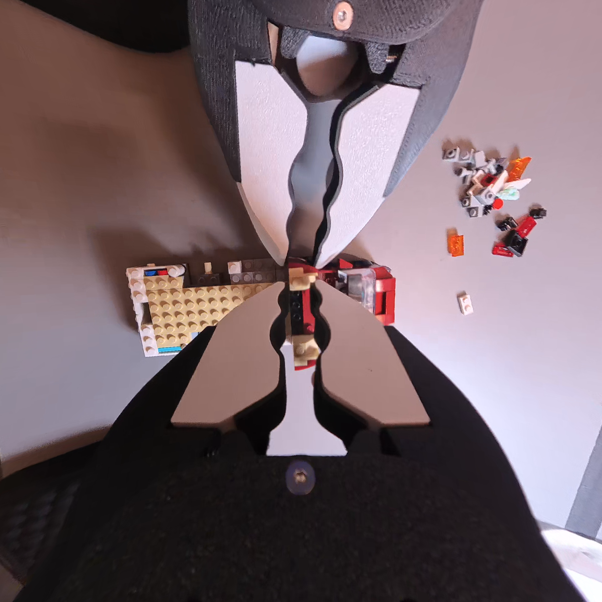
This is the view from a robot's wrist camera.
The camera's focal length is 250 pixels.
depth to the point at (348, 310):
0.10 metres
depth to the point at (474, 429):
0.06 metres
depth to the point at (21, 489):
0.20 metres
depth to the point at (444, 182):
0.19 metres
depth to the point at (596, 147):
0.19 metres
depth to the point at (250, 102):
0.09 metres
